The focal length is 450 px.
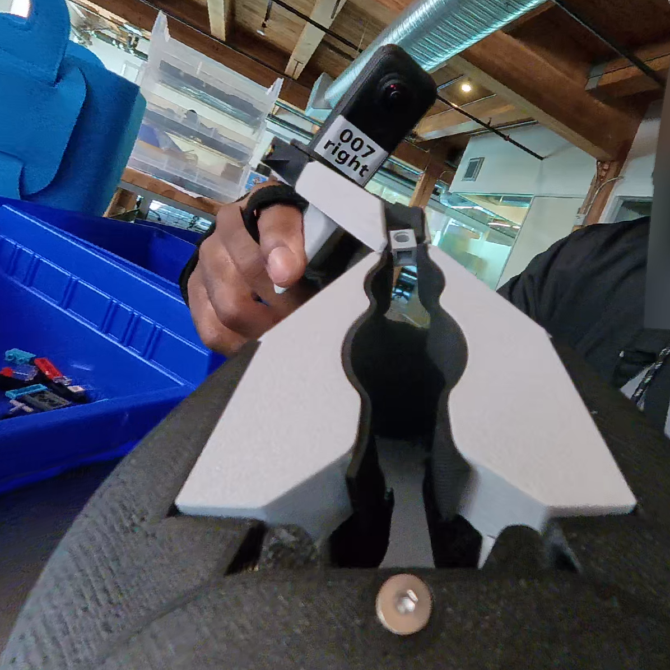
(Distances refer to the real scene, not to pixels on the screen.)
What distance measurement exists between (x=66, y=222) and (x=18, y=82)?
138mm

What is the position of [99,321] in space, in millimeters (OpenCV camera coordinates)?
(-176, -14, 383)

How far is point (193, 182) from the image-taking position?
1658mm

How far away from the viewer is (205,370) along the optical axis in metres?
0.342

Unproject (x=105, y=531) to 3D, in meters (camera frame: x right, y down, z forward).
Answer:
(-0.030, 0.026, 0.069)

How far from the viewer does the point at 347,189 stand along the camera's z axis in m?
0.170

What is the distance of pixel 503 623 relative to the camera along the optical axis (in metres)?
0.049

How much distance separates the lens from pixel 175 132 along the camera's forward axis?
1640 mm

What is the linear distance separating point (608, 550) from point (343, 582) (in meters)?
0.034

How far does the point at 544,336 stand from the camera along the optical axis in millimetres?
90

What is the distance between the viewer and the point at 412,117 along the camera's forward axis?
10.36 inches

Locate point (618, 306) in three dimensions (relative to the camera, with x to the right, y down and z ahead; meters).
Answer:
(0.239, -0.024, 0.344)

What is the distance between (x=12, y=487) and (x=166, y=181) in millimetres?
1582

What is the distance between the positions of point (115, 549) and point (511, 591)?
0.166ft

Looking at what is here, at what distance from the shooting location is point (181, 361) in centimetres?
35.1

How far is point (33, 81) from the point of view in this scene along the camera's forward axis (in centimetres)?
48.0
